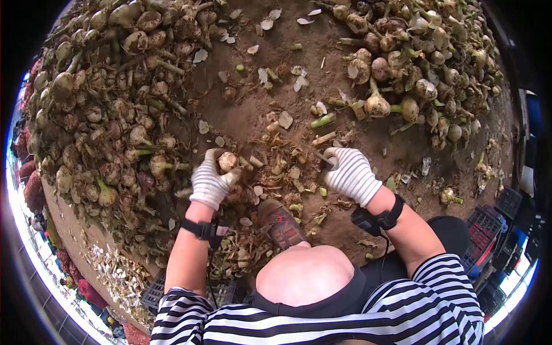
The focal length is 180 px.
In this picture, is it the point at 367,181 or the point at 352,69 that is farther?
the point at 352,69

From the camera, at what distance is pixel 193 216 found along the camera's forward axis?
295 millimetres

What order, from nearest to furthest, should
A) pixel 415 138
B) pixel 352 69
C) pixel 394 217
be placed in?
1. pixel 394 217
2. pixel 352 69
3. pixel 415 138

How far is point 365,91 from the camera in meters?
0.361

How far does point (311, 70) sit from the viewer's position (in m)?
0.363

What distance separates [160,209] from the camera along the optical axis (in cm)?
51.6

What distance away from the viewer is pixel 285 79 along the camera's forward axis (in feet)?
1.250

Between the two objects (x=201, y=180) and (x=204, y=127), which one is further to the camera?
(x=204, y=127)

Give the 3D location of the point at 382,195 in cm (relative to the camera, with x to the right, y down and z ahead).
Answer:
(17.2, 3.0, 25.4)

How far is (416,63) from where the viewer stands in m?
0.259

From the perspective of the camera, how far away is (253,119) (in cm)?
40.6

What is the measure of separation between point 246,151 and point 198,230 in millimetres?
223

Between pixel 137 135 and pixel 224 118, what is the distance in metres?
0.239

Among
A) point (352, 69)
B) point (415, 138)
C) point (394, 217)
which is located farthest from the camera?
point (415, 138)

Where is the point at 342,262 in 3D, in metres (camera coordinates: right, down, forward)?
(0.078, 0.103, 0.188)

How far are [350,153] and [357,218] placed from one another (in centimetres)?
11.8

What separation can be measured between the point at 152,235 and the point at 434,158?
1066 millimetres

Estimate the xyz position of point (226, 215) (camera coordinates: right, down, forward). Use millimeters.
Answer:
(-146, 108, 482)

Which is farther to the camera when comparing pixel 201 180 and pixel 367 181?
pixel 201 180

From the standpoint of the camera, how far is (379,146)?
1.351 ft

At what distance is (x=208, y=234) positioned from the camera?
31.5cm

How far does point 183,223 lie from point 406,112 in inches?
21.92

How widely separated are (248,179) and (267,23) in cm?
41.1
